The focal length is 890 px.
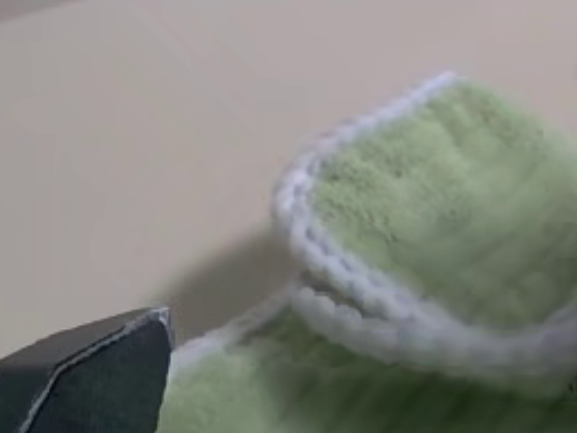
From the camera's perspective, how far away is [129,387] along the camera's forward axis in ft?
0.301

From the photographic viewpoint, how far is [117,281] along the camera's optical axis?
0.297 metres

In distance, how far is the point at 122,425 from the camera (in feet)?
0.291

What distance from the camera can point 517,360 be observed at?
0.226 metres

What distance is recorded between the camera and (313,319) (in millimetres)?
239

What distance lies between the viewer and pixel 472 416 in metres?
0.238

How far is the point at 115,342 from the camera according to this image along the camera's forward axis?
0.090 metres

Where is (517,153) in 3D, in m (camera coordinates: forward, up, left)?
(0.312, 0.022, -0.082)

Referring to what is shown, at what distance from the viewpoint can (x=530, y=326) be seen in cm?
25.3

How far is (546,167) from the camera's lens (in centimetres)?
31.2

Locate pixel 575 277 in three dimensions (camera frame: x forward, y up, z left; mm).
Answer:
(275, -20, -92)
